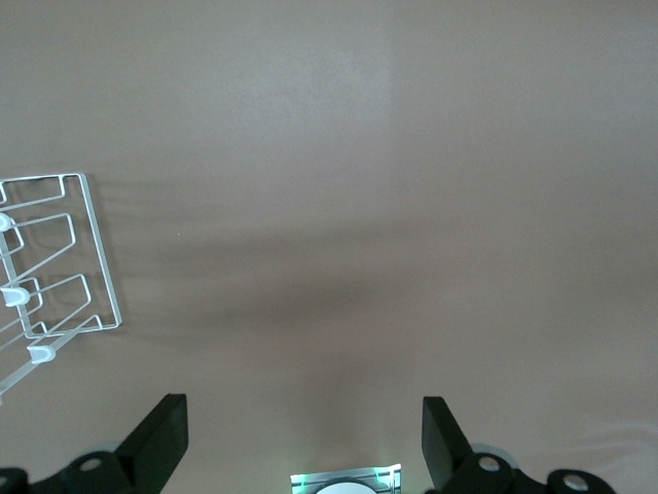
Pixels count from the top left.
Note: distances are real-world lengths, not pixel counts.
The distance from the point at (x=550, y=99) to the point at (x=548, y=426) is 57.0 centimetres.
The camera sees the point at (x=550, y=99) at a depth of 57.0 centimetres.
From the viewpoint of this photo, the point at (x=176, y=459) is 13.8 centimetres away.
